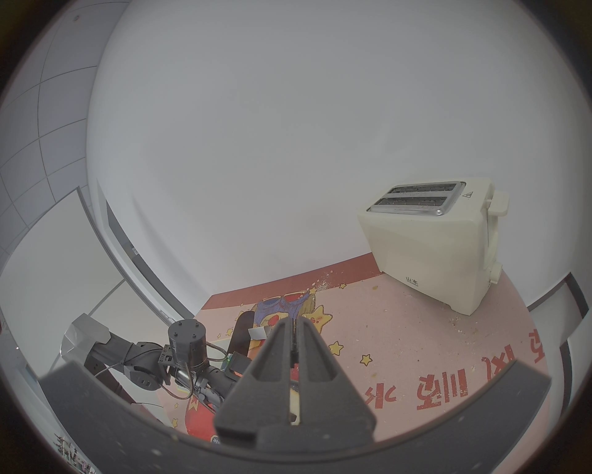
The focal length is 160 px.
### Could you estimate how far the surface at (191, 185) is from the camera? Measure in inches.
19.8in

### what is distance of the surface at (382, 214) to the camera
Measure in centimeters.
24.2cm

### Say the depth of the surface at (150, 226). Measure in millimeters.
777mm

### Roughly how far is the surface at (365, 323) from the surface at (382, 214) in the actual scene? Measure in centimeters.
20.1cm

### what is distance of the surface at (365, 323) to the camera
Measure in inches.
10.4in

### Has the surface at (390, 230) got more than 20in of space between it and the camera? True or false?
false

